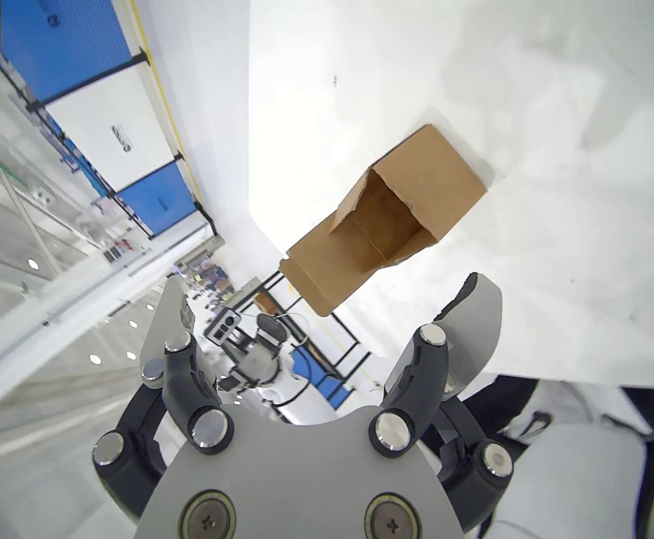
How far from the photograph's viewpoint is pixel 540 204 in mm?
183

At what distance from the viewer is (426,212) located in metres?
0.197

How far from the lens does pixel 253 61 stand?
1.127ft

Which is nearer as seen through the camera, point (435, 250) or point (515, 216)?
point (515, 216)

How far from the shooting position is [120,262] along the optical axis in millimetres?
3776

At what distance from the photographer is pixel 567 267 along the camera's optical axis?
193 millimetres

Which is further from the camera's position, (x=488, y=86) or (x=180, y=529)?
(x=488, y=86)

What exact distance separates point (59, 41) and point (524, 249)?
119.84 inches

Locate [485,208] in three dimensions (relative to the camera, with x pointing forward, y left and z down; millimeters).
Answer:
(223, -168, -54)

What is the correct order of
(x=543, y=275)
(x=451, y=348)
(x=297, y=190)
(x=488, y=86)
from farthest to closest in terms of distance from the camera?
(x=297, y=190), (x=543, y=275), (x=488, y=86), (x=451, y=348)

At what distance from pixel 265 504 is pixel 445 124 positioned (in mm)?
266

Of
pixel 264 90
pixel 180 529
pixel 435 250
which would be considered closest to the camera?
pixel 180 529

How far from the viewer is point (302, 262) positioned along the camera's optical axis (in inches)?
9.92

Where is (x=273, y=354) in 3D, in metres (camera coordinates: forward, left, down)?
(0.383, 0.060, 0.142)

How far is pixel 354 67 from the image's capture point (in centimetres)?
23.3

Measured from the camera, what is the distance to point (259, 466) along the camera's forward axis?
0.167 ft

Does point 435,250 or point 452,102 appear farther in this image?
point 435,250

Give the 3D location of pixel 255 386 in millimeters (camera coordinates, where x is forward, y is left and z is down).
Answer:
(379, 86, 191)

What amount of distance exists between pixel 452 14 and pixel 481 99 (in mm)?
62

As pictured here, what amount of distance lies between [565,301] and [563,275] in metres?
0.031

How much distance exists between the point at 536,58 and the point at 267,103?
35.1cm

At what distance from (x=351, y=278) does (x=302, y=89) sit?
25.2 centimetres

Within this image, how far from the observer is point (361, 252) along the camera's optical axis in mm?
270
